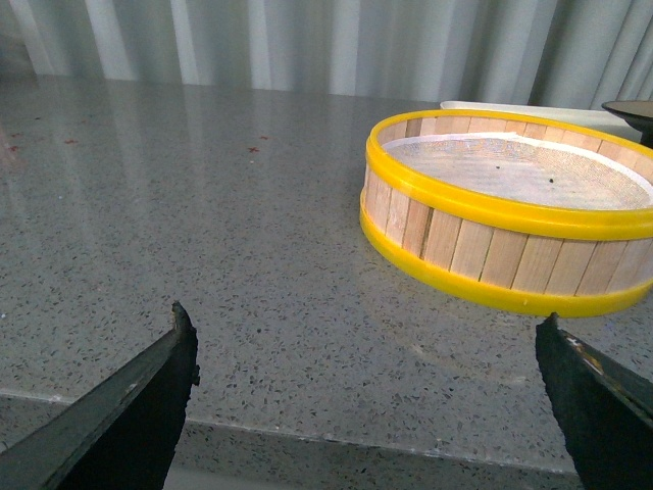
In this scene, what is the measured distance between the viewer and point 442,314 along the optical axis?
0.756ft

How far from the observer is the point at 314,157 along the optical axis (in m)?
0.45

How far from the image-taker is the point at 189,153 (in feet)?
1.46

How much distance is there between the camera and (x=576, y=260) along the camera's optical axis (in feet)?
0.70

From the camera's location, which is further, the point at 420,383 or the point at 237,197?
the point at 237,197

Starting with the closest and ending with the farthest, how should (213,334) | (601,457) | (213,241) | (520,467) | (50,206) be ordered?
(601,457)
(520,467)
(213,334)
(213,241)
(50,206)

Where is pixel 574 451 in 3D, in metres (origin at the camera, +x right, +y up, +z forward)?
(0.053, -0.043, 0.086)

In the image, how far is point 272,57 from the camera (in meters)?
0.72

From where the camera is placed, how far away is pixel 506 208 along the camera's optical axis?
0.21m

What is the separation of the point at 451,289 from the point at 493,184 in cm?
13.1

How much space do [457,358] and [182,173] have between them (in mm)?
310

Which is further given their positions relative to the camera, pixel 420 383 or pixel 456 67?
pixel 456 67

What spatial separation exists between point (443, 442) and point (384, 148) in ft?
0.77

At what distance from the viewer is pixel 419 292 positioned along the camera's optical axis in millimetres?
247

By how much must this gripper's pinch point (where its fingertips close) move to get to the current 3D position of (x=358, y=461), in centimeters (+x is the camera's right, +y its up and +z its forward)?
(0.4, -6.5, 6.4)

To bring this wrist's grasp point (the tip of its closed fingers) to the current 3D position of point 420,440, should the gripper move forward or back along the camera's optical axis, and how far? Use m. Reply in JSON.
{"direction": "forward", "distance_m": 0.063}

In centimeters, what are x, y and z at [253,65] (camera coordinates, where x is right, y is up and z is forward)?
(-13.2, 33.7, 73.7)

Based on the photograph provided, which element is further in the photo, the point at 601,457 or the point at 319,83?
the point at 319,83

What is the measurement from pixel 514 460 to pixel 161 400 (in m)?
0.14

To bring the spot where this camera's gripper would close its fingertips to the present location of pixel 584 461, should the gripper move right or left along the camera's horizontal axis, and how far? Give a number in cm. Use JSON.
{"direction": "right", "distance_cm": 4.4}

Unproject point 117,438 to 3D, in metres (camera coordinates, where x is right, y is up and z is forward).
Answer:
(-0.035, -0.031, 0.068)

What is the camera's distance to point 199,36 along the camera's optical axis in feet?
2.36

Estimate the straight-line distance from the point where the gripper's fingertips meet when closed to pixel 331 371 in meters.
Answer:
0.10

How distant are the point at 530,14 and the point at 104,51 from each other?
0.74 meters

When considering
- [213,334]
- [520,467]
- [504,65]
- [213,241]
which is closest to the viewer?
[520,467]

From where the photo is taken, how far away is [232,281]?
0.25 m

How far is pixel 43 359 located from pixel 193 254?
105 mm
